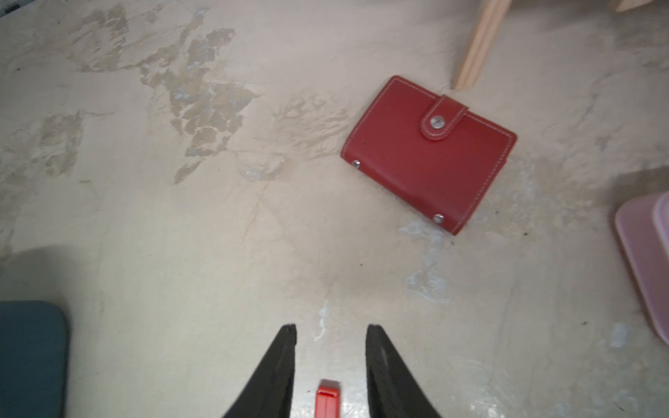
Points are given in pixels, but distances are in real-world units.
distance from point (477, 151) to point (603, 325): 129 millimetres
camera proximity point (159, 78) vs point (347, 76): point (347, 76)
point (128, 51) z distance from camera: 304 millimetres
